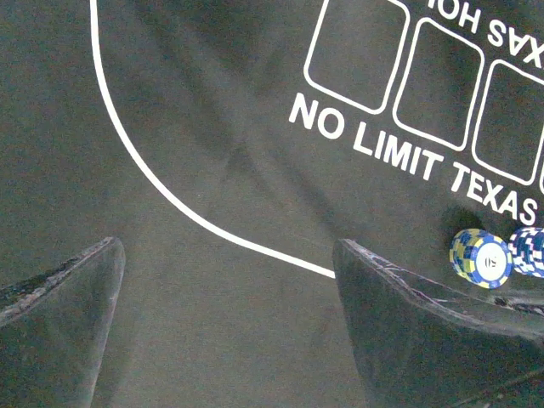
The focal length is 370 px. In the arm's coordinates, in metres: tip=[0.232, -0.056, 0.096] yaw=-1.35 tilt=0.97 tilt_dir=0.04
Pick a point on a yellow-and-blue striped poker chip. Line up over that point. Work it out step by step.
Yellow-and-blue striped poker chip: pixel (478, 254)
Spot straight below the gripper: (190, 240)
Error right in the picture ≈ 0.214 m
Error up in the picture ≈ -0.012 m
Picture right, in the arm's axes = (cos(yaw), sin(yaw)) = (cos(-1.35), sin(-1.35)) = (0.219, -0.976)
Picture up, in the arm's axes = (-sin(yaw), cos(yaw)) = (0.976, 0.219)
Move = error right × picture right + error up × picture up = 0.214 × (0.219, -0.976) + (-0.012) × (0.976, 0.219) = (0.035, -0.211) m
New position = tip + move = (0.232, -0.056) + (0.035, -0.211) = (0.267, -0.267) m
Distance to move = √(0.035² + (-0.211)²) = 0.214 m
Lined up before moving (within 0.02 m)? 0.214 ≥ 0.02, so no
